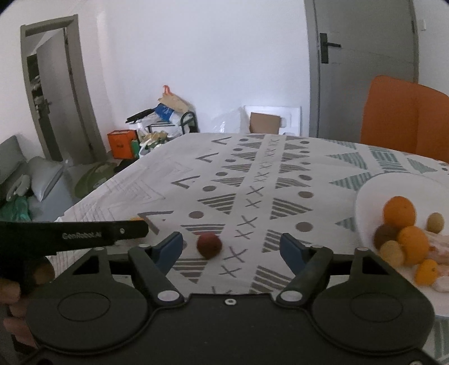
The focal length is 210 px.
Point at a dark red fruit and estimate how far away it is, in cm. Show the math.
Location: (209, 245)
Edges: (201, 233), (216, 255)
Span in pixels = √((216 − 201)² + (255 − 233)²) = 27 px
Real span ≈ 2.6 cm
Distance from the camera = focal length × real span ÷ span in pixels = 210 × 2.6 ÷ 27 = 20.2 cm
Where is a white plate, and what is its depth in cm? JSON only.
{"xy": [368, 193], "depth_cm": 19.5}
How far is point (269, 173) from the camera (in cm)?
30.9
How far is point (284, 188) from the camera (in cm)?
26.3
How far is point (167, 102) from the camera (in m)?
1.717
